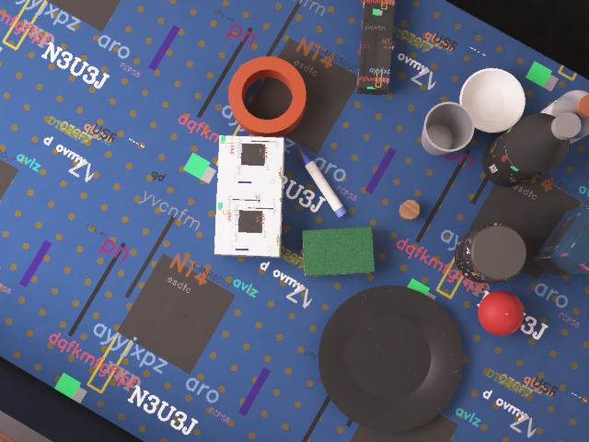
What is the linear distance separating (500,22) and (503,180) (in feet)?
2.47

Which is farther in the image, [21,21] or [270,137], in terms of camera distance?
[21,21]

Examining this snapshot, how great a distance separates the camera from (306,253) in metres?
1.25

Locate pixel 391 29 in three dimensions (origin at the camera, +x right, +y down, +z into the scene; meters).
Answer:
(0.146, -0.286, 1.276)

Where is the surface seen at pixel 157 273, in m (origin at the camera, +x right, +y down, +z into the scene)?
(-0.207, 0.080, 1.289)

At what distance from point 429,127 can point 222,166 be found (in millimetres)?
323

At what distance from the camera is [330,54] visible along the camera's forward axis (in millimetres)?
1313

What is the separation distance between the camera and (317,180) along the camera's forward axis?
1283mm

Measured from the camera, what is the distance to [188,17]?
1320 millimetres

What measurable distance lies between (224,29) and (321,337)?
49.5 cm

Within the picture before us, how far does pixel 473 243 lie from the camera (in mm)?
1168

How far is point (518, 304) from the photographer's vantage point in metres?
1.23

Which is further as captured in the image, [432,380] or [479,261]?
[432,380]

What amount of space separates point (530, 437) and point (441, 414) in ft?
0.45

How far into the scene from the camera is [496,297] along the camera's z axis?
1231mm

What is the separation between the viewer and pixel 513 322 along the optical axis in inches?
48.13

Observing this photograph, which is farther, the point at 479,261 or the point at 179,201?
the point at 179,201
